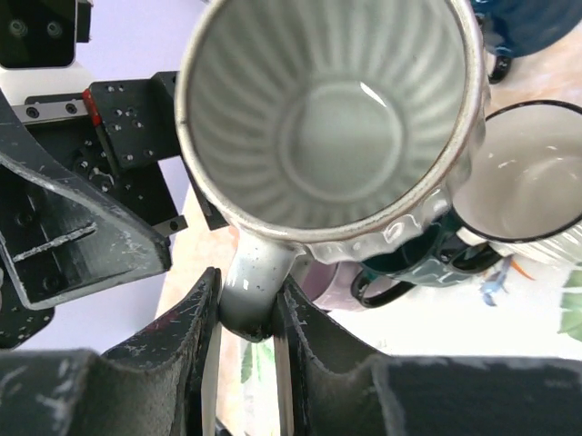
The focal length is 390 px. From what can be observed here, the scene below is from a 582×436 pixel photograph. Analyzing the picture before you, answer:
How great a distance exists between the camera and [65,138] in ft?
0.650

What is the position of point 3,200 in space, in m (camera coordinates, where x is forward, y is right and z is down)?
(0.156, -0.122, -0.008)

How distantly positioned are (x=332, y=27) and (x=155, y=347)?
4.40 inches

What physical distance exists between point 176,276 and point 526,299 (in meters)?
0.585

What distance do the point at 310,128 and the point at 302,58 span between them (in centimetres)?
2.4

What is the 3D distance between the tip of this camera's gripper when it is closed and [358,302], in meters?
0.231

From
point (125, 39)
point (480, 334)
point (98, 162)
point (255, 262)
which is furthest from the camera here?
point (125, 39)

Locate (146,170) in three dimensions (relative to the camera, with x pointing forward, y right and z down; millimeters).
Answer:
(228, -86, -28)

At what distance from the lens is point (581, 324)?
28.6 cm

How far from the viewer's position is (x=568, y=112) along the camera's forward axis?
0.775ft

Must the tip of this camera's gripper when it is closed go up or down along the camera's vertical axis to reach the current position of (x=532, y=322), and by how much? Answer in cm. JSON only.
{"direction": "down", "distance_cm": 5.7}

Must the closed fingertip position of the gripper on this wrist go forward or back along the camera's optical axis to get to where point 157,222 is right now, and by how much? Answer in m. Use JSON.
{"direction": "forward", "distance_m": 0.083}

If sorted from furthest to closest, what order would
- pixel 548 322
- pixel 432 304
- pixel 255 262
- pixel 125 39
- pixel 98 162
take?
pixel 125 39
pixel 432 304
pixel 548 322
pixel 98 162
pixel 255 262

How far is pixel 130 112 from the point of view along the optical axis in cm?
21.9

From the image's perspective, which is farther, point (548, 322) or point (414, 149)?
point (548, 322)

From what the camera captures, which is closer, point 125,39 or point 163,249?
point 163,249

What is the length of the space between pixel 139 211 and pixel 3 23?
11.4cm

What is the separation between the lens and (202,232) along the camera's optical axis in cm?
70.2

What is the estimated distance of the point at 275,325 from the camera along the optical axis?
3.52 inches

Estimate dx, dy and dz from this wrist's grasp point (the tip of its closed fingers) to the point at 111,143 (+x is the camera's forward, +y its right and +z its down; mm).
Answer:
(58, -82, -62)

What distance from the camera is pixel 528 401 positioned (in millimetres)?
34

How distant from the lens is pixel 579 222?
218mm

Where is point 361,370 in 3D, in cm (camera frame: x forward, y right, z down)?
(3.4, 0.6, 1.3)

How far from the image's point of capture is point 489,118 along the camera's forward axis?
26.5 centimetres

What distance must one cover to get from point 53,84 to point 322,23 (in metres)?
0.161

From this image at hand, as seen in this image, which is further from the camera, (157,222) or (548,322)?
(548,322)

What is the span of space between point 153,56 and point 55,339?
583 millimetres
